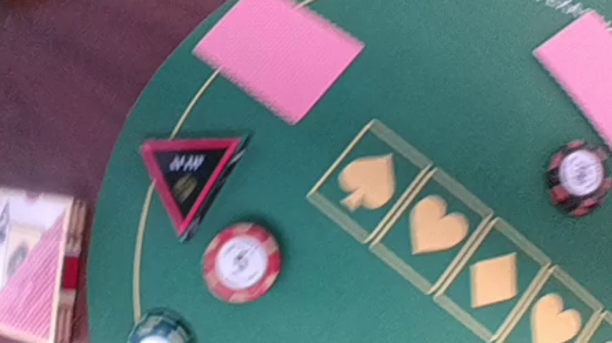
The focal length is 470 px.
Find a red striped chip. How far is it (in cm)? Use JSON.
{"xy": [241, 259], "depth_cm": 24.4}
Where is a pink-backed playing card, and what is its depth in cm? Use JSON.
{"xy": [273, 46], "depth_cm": 28.2}
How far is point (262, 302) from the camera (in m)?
0.252
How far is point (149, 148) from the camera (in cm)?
26.3
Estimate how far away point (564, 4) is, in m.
0.278
